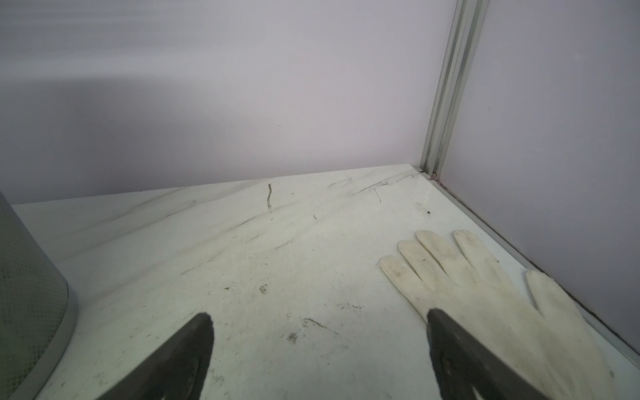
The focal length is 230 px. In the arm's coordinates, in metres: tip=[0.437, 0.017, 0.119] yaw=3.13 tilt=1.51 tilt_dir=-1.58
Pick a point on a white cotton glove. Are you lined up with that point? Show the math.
White cotton glove: at (541, 340)
Where the gripper would land if it went straight down: below the picture
Offset right in the picture ≈ 0.180 m
Offset up in the picture ≈ 0.041 m
Picture right, in the arm's axes = (cos(yaw), sin(yaw)) = (cos(3.13), sin(3.13)) = (-1.000, 0.012)
Picture up, in the arm's axes = (-sin(yaw), cos(yaw)) = (-0.012, -1.000)
Move = offset right * picture right + offset up * picture up = 0.180 * (-1.000, 0.012) + 0.041 * (-0.012, -1.000) = (-0.180, -0.039) m
New position = tip + move = (0.437, 0.017) + (-0.180, -0.039) = (0.257, -0.022) m
Length of the move = sqrt((-0.180)^2 + (-0.039)^2) = 0.184 m
Lined up (within 0.02 m)? 0.184 >= 0.02, so no
